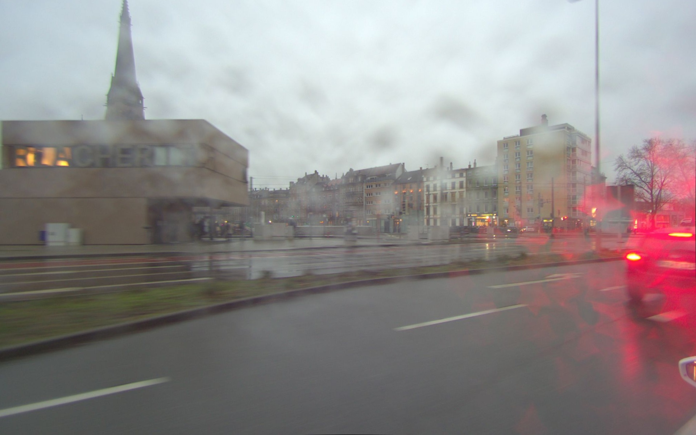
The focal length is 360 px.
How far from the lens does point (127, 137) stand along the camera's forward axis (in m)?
22.1

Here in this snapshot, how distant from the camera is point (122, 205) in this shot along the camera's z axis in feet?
72.8

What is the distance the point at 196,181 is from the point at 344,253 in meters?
12.8

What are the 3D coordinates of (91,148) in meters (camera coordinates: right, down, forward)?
(-16.27, -4.33, 22.41)

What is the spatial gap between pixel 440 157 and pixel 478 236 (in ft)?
24.6

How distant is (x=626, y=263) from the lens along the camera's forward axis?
6.91m

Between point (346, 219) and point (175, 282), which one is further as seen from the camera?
point (346, 219)

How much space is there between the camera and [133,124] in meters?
22.2

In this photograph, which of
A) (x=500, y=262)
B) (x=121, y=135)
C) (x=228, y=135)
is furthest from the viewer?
(x=228, y=135)

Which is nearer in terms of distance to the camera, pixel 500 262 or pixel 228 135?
pixel 500 262

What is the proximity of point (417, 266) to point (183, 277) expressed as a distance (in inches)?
269

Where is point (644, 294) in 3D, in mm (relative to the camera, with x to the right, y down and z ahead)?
(5451, 1320, 6629)

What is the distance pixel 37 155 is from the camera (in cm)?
2233

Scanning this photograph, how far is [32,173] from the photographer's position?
22175mm

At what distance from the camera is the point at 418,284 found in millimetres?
8124

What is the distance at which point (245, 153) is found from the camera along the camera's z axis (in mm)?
30798

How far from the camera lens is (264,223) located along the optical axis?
1212 inches

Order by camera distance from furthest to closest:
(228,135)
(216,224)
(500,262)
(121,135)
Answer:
(216,224) > (228,135) > (121,135) > (500,262)

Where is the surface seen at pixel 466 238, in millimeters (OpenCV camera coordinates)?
(9172, 1383, 28216)

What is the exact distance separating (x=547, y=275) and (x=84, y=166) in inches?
1011

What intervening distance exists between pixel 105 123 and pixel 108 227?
6205mm

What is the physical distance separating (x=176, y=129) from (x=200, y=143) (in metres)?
1.69

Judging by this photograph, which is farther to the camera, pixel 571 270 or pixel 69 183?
pixel 69 183
